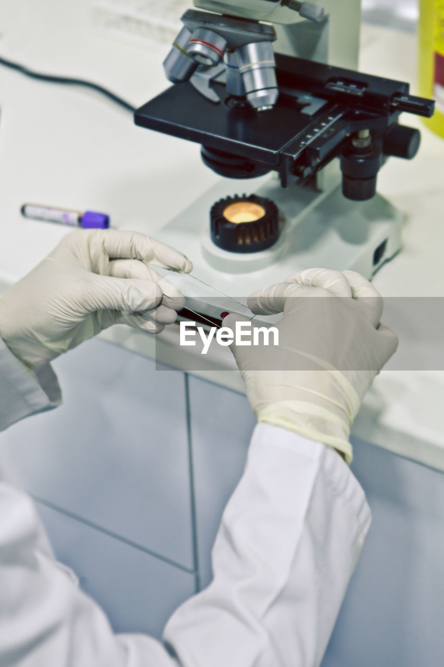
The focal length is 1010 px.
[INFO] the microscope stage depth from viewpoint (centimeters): 81.5
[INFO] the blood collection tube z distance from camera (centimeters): 92.8
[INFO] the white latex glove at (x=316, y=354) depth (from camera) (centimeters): 72.8
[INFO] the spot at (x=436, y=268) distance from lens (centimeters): 86.6
